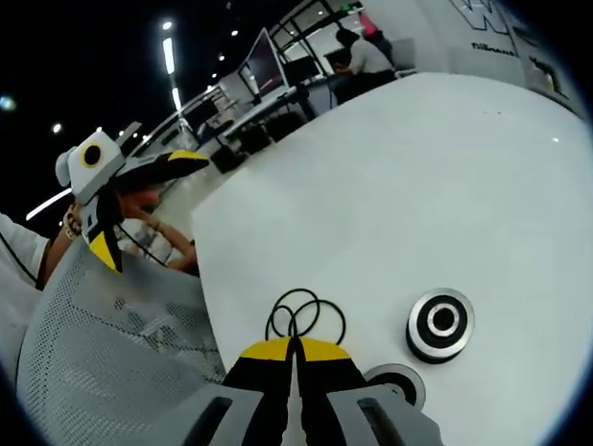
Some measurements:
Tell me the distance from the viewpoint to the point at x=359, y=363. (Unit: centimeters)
approx. 10.0 cm

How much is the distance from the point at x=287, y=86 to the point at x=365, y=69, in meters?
approx. 1.567 m

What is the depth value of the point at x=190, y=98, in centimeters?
approx. 397.9 cm

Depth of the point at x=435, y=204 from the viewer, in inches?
approx. 6.2 in

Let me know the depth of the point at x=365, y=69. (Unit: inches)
approx. 57.0 in

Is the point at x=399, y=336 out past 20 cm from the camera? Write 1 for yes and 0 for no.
0

